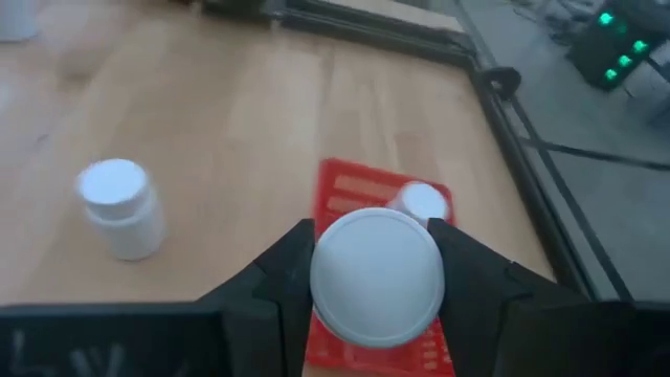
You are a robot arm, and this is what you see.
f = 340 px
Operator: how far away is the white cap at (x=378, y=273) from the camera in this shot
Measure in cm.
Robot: Depth: 8.6 cm.
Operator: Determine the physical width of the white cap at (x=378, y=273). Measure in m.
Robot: Approximately 0.034 m.
